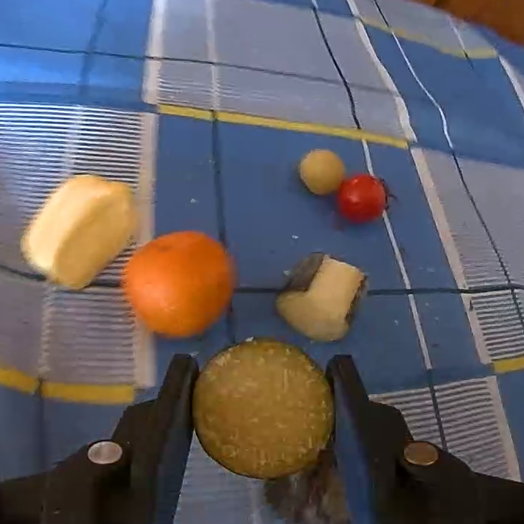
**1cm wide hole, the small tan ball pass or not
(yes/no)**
No

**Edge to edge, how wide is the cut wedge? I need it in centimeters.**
3cm

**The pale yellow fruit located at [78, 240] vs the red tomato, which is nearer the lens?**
The pale yellow fruit

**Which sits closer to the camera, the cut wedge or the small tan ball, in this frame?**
The cut wedge

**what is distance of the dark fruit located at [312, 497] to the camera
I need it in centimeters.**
14cm

